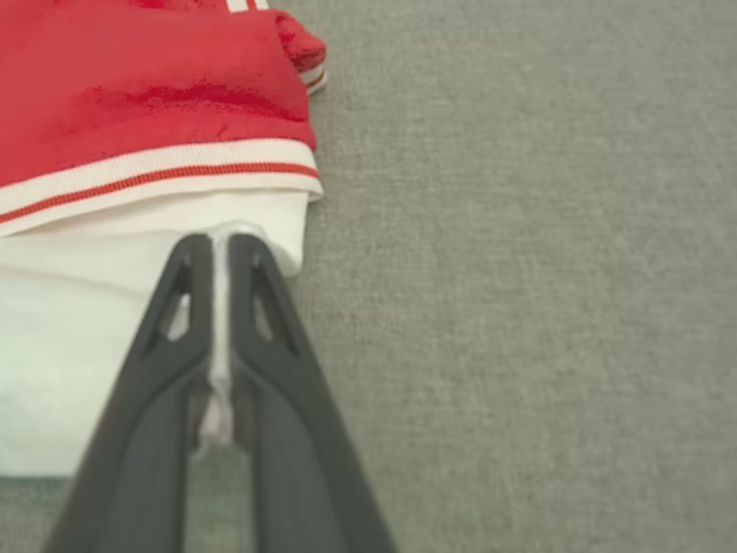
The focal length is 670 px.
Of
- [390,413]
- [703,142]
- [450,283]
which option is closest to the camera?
[390,413]

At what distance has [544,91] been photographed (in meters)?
0.223

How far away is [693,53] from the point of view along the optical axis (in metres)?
0.240

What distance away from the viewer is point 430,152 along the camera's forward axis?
0.203 m

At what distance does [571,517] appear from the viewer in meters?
0.154

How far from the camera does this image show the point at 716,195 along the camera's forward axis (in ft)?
0.674

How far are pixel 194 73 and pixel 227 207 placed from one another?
1.67 inches

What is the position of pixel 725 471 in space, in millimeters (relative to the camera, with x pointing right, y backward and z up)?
(76, -164, -42)

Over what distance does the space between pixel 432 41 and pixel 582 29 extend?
5.3 centimetres

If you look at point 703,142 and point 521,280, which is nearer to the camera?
point 521,280

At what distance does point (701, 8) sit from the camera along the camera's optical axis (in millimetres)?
257

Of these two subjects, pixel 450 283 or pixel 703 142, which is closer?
pixel 450 283

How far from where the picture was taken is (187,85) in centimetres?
18.0

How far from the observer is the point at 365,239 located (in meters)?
0.184

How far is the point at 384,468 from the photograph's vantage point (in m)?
0.153

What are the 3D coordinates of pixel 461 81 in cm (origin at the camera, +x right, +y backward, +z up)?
(3.0, -22.3, 6.4)

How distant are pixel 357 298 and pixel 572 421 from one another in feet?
0.183

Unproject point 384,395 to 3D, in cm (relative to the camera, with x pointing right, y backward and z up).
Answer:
(0.3, -16.1, -2.7)

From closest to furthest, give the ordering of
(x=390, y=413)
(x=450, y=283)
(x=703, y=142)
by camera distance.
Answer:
(x=390, y=413), (x=450, y=283), (x=703, y=142)

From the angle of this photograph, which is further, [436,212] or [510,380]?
[436,212]

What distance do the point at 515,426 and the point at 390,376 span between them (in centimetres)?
2.9

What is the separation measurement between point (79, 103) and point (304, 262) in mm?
81
